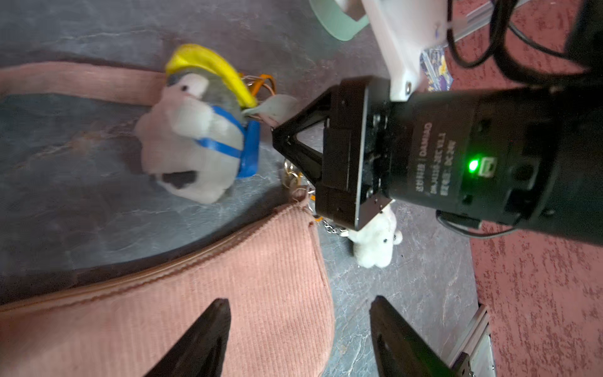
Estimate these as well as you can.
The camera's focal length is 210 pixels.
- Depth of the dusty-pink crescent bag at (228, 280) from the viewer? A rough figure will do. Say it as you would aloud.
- one hundred fifty-four millimetres
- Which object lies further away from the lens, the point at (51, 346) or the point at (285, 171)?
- the point at (285, 171)
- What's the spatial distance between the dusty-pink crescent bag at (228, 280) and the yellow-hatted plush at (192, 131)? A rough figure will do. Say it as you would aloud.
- one hundred millimetres
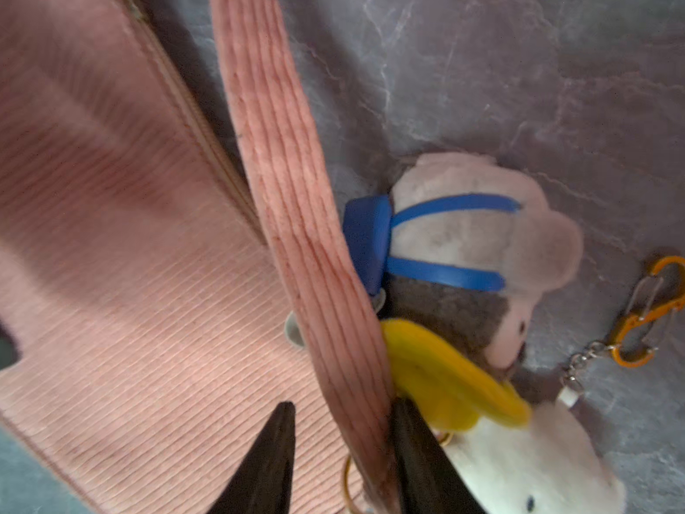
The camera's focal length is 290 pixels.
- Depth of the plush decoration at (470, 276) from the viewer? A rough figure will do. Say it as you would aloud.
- eighty-two millimetres
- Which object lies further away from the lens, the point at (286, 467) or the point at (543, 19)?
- the point at (543, 19)
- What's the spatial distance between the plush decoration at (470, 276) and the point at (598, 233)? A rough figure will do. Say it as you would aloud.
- one hundred six millimetres
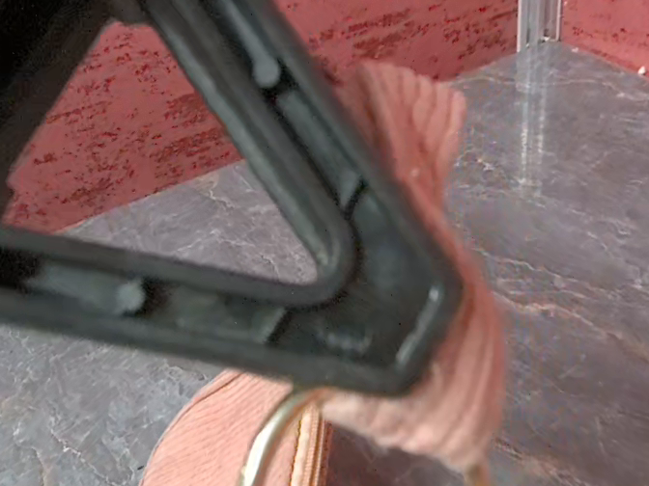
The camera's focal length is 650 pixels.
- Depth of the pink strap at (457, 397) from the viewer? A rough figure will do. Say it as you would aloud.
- sixty-nine millimetres
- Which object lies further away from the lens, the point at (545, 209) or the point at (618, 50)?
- the point at (618, 50)
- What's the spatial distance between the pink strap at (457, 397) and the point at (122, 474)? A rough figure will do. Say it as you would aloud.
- three hundred forty-two millimetres
